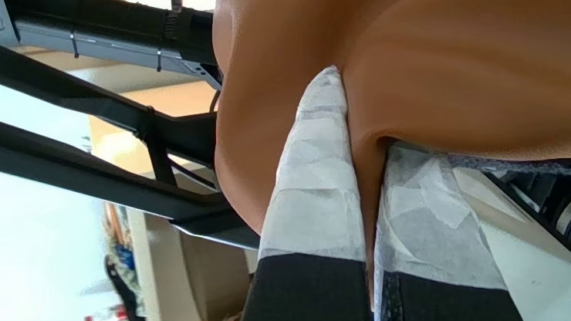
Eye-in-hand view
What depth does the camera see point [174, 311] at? The camera is 1.65 meters from point [174, 311].
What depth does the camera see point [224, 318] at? The camera is 1.50 meters from point [224, 318].
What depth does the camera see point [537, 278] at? The camera is 0.52 meters from point [537, 278].
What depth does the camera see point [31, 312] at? The camera is 2.01 meters from point [31, 312].
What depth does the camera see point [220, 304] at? The camera is 1.59 meters from point [220, 304].
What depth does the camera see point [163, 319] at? The camera is 1.63 meters from point [163, 319].
